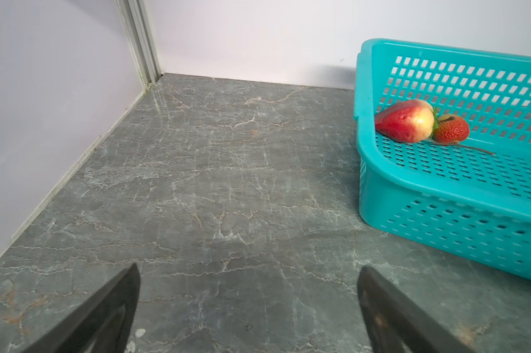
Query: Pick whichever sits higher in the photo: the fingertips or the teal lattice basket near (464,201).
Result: the teal lattice basket near (464,201)
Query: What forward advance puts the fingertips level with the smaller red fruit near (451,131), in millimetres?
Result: 215
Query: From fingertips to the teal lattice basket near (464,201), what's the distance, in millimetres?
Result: 144
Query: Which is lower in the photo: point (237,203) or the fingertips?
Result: the fingertips
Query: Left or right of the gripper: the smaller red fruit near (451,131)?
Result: right
